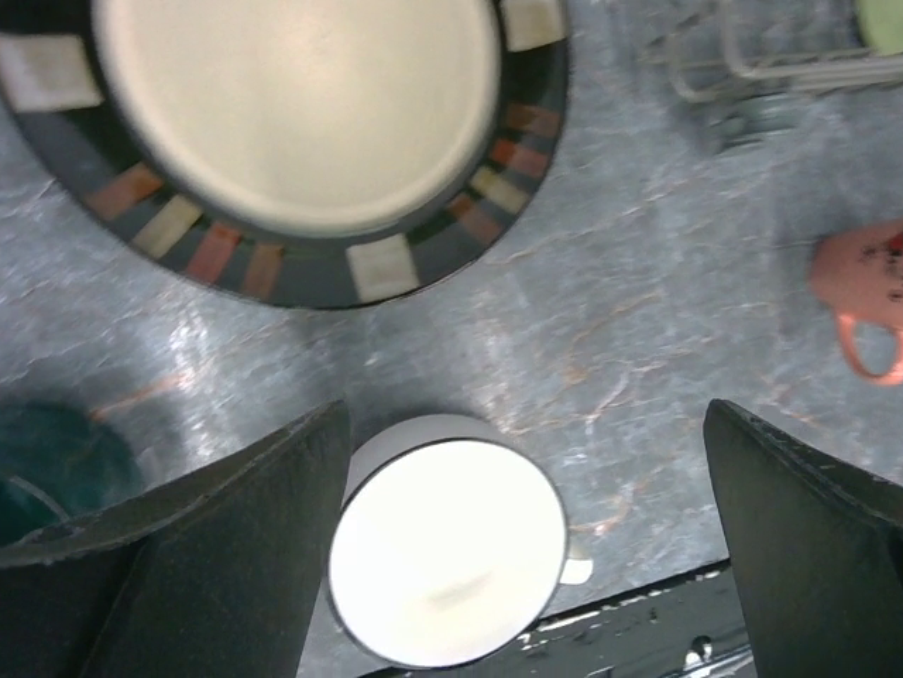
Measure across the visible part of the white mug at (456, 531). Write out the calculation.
Actual size ~ 10.2 cm
Opposite edges: (330, 595), (552, 484)
Size in pixels = sqrt((552 - 330)**2 + (595 - 484)**2) = 248 px
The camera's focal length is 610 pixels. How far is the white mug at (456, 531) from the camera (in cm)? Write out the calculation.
Distance = focal length * actual size / size in pixels = 610 * 10.2 / 248 = 25.1 cm
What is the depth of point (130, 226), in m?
0.230
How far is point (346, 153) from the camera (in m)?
0.268
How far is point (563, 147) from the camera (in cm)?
31.5
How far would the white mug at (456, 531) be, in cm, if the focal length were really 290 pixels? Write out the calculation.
Distance = focal length * actual size / size in pixels = 290 * 10.2 / 248 = 11.9 cm
